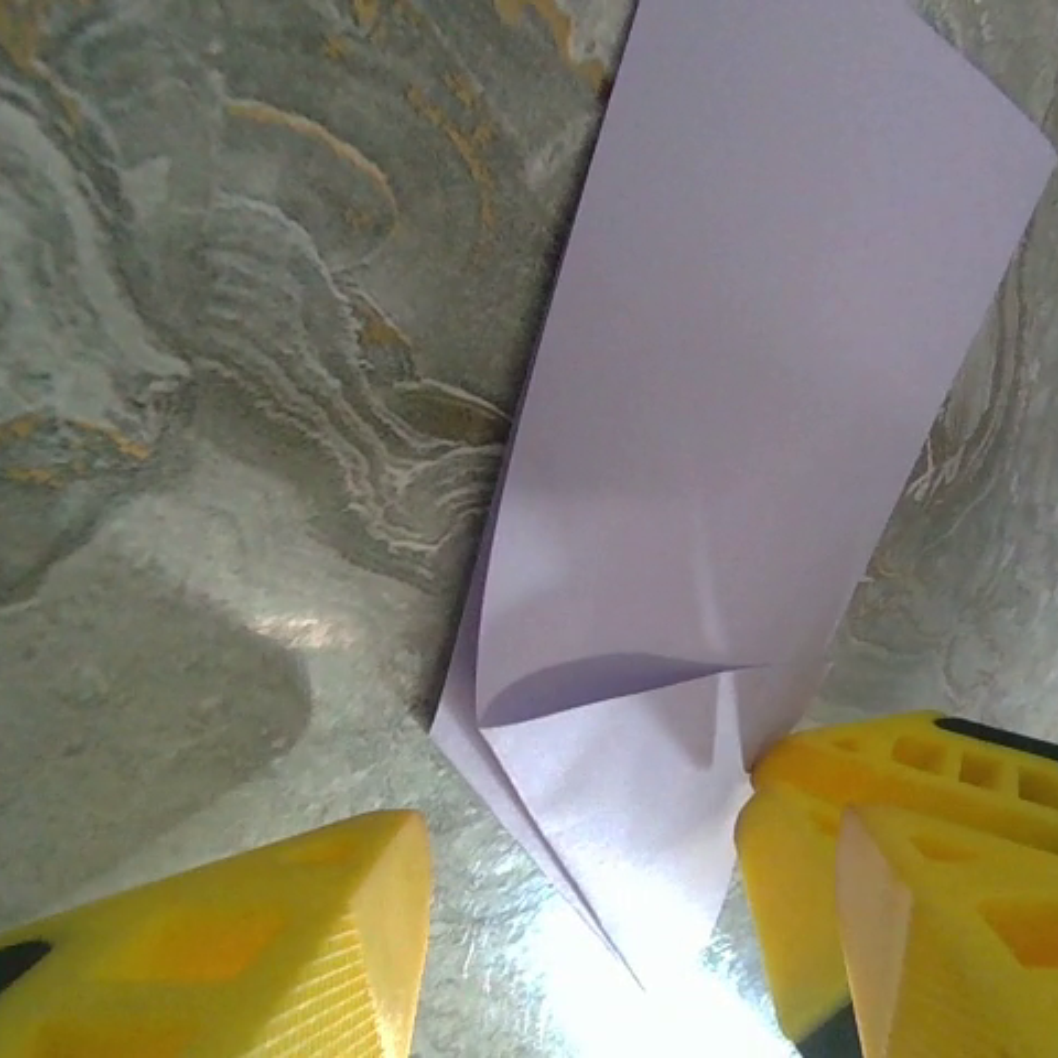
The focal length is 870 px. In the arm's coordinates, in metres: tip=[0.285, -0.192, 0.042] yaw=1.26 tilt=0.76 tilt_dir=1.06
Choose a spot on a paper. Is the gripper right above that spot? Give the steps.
Paper: pixel (814, 186)
Going straight down, the gripper lands at: (467, 706)
Error right in the image: about 0.060 m
Error up in the image: about 0.055 m
Image right, in the arm's axes = (cos(yaw), sin(yaw)) = (cos(1.26), sin(1.26)) = (0.306, 0.952)
Image up, in the arm's axes = (-sin(yaw), cos(yaw)) = (-0.952, 0.306)
Move = error right * image right + error up * image up = 0.060 * (0.306, 0.952) + 0.055 * (-0.952, 0.306) = (-0.034, 0.074) m
Goal = tip + move = (0.285, -0.192) + (-0.034, 0.074) = (0.251, -0.118) m
Length of the move = sqrt((-0.034)^2 + 0.074^2) = 0.081 m
Lined up (within 0.02 m)? 0.081 >= 0.02, so no
